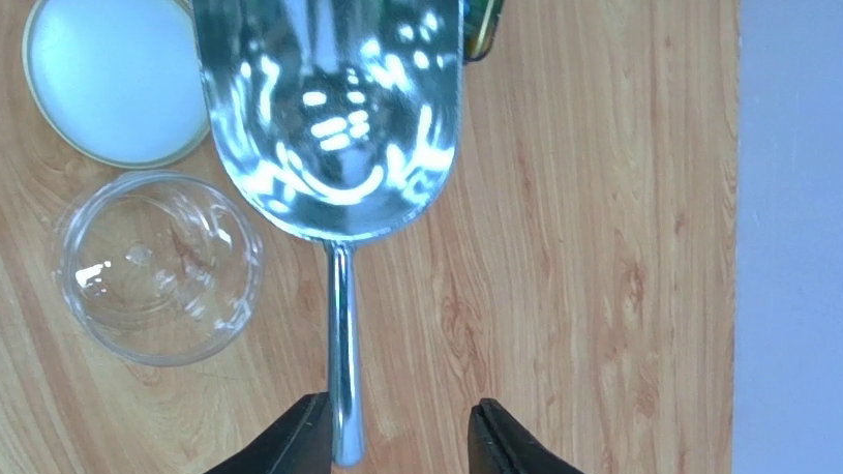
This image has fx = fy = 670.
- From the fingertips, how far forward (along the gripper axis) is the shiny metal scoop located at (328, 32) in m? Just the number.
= 0.051
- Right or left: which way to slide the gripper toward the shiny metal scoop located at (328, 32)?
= left
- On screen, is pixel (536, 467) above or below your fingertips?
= below
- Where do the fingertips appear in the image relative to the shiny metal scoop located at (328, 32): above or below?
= below
